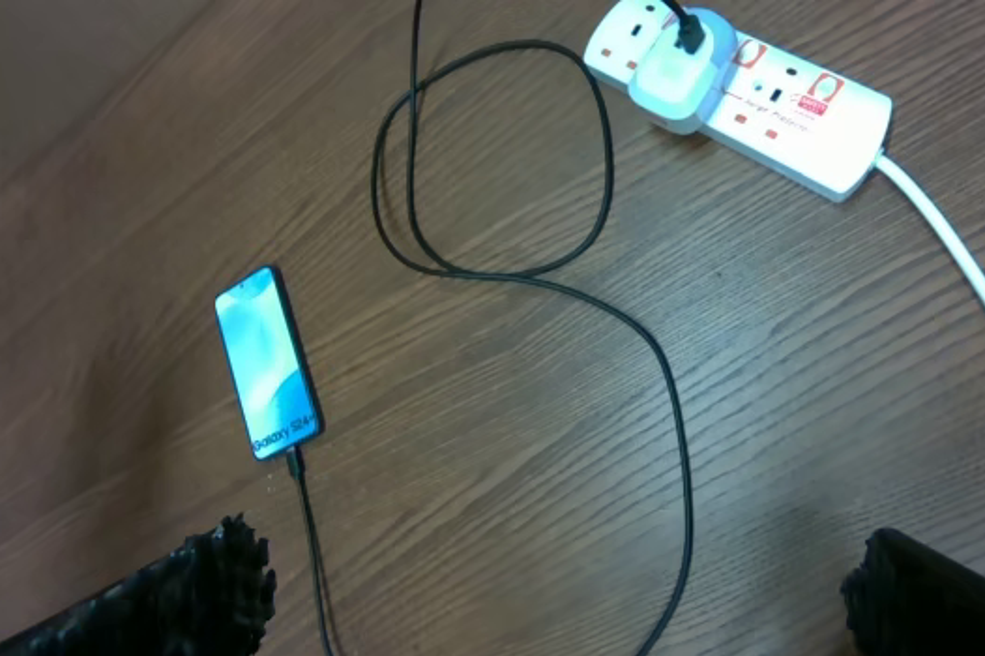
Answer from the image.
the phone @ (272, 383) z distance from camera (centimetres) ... 51.7
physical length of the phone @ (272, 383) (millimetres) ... 153
